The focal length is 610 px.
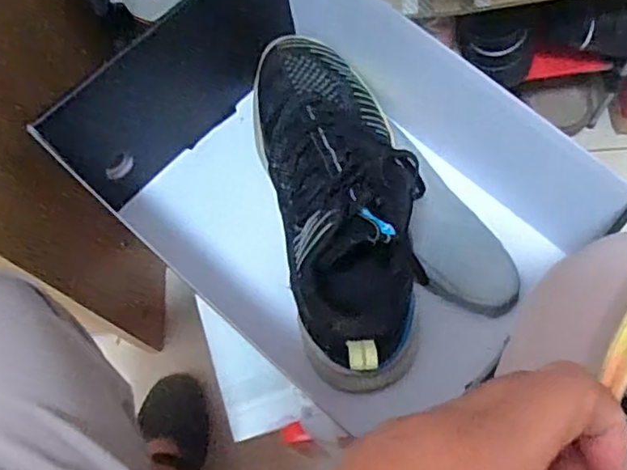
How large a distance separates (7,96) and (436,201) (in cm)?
35.8

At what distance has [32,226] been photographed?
57.2 centimetres

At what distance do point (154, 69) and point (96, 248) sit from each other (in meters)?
0.217

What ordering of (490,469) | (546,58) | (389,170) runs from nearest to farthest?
(490,469), (389,170), (546,58)

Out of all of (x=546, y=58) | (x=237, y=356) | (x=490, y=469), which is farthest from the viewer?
(x=546, y=58)

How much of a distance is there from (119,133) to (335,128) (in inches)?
6.95

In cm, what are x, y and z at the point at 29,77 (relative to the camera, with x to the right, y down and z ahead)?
(-23.4, -13.0, 54.4)

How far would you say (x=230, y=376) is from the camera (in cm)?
49.3

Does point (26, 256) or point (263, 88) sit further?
point (26, 256)

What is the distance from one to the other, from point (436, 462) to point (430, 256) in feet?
1.102

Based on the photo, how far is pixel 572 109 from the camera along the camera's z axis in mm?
784

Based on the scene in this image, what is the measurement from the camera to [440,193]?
51.4 cm

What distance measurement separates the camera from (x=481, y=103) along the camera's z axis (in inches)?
17.07

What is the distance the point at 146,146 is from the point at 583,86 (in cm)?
55.3

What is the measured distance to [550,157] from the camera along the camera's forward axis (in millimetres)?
410

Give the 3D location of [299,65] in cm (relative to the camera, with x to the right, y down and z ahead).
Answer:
(-0.9, -13.4, 50.1)

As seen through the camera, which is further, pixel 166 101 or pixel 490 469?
pixel 166 101

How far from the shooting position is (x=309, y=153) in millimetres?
455

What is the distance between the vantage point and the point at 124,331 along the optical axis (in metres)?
0.700

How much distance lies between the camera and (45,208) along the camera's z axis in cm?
58.3

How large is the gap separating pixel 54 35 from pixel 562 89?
58.6cm

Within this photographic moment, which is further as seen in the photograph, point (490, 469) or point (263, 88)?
point (263, 88)

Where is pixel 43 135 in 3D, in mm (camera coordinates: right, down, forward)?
(-183, -67, 445)
